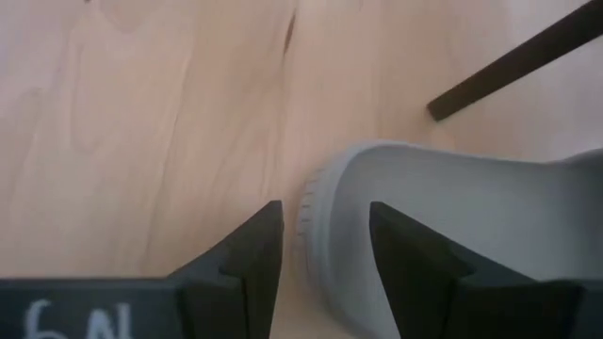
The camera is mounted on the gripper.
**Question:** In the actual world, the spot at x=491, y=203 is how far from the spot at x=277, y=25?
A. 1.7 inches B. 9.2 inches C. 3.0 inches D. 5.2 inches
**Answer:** D.

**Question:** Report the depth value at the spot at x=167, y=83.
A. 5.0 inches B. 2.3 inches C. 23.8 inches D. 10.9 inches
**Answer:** A.

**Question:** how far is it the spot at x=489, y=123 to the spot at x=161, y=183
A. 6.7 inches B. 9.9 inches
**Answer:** A.

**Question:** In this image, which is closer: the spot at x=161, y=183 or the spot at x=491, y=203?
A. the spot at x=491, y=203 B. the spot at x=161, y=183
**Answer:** B.

